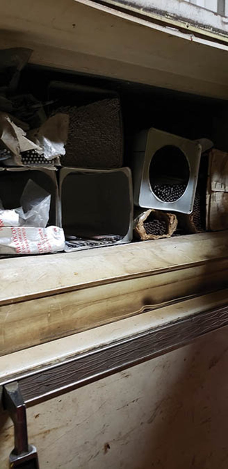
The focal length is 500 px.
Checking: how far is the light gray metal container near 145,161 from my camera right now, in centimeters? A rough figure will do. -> ~151 cm
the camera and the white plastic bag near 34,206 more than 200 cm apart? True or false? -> false
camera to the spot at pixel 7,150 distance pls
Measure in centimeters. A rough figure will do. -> ~124 cm
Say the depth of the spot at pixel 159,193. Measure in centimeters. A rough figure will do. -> ~157 cm
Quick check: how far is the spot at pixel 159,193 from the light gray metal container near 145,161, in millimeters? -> ~117 mm
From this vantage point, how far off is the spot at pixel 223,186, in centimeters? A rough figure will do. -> ~165 cm
